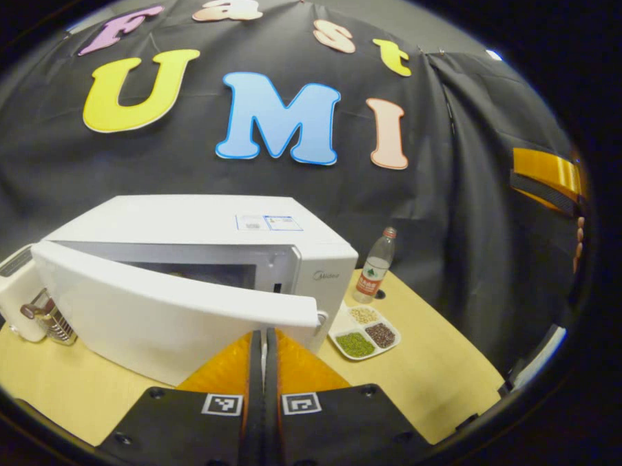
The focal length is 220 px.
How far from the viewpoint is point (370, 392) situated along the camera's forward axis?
0.067m

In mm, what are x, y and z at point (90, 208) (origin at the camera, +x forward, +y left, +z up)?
(357, 568, 82)

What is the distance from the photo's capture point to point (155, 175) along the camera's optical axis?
1.432 ft

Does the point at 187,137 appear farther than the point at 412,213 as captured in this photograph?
No

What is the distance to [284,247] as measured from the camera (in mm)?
252

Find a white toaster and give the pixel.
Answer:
[12,288]

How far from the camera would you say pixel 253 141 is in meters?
0.532

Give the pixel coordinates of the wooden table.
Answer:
(426,392)

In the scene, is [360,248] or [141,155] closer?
[141,155]

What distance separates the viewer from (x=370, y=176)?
69.9 centimetres

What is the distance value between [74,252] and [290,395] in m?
0.238

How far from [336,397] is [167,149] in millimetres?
609

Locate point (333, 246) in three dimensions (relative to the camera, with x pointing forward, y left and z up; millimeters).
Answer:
(269, -28, -18)

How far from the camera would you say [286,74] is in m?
0.492

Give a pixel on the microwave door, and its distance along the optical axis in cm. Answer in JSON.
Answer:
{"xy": [164, 316], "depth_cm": 12.7}

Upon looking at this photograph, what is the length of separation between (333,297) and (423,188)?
0.733 meters

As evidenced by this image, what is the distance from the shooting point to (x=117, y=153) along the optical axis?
36.0 cm

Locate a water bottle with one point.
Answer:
(375, 266)

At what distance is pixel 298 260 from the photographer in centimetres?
23.8

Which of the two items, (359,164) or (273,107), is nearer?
(273,107)

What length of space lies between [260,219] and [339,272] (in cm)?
14.6
